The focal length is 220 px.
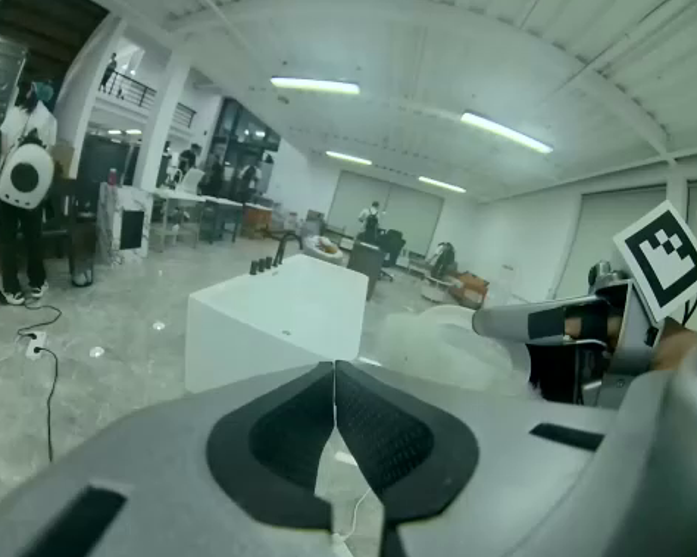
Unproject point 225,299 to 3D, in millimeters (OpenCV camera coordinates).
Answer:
(-594, 110, 993)

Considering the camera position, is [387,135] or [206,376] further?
[387,135]

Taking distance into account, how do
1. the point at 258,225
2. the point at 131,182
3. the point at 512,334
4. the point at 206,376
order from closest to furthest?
the point at 512,334 < the point at 206,376 < the point at 131,182 < the point at 258,225

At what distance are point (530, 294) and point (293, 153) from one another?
5.90m

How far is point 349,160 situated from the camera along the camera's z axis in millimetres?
4948

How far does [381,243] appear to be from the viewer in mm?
4456

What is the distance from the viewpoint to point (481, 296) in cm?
428.8

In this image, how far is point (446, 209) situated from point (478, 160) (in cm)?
162.3

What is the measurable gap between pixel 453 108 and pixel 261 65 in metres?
2.76

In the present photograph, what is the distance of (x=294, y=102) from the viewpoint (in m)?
3.20

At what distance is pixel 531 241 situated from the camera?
3.53 m

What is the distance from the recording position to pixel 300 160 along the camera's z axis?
16.544 feet

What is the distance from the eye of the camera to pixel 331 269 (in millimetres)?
2146

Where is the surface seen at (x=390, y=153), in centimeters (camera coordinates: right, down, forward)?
(100.9, -284.0, 462.6)

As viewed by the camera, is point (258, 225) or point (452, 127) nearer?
point (452, 127)

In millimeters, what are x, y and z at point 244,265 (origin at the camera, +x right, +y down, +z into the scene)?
(-1471, -171, 2962)

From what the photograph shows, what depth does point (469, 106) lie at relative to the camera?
219.6 centimetres

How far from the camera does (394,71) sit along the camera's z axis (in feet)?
6.41

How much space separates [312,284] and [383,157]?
4019mm

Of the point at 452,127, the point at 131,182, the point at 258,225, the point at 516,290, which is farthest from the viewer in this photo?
the point at 258,225

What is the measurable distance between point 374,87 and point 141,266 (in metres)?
3.64

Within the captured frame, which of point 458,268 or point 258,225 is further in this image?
point 458,268

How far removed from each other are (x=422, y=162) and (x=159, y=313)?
17.732 feet
